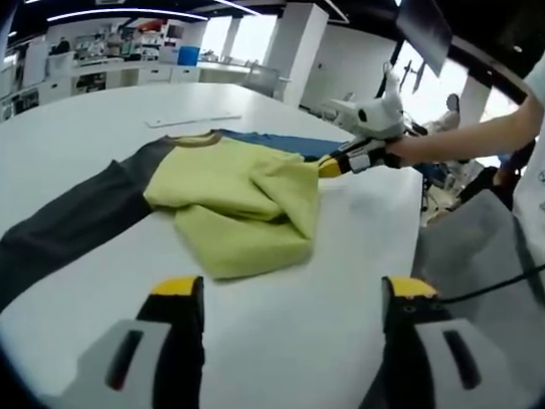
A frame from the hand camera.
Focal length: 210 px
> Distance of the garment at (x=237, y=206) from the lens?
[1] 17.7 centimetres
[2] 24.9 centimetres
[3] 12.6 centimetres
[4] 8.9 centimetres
2
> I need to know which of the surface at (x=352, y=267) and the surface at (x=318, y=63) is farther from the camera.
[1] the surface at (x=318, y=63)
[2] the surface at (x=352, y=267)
1
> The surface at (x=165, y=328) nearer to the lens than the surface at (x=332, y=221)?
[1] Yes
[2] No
1
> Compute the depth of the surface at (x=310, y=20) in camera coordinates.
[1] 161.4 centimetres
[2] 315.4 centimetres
2
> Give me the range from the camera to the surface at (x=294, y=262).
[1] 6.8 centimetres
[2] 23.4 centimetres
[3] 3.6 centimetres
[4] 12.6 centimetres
2
